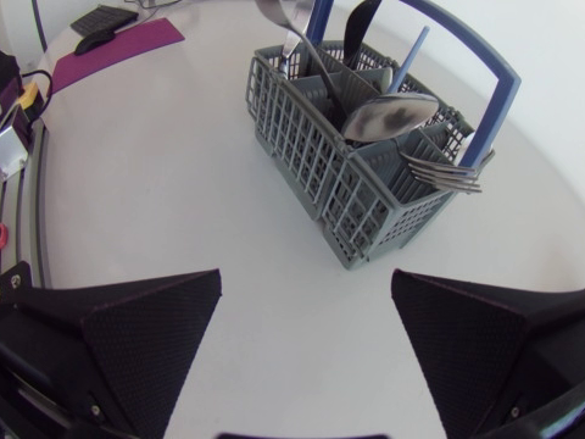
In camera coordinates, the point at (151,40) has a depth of 492 mm.
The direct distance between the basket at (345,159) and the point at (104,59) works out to 621 mm.
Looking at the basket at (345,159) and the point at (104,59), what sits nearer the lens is the basket at (345,159).
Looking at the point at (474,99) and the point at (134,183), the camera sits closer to the point at (134,183).
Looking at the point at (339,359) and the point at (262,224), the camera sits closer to the point at (339,359).
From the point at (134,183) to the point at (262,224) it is 163 mm.
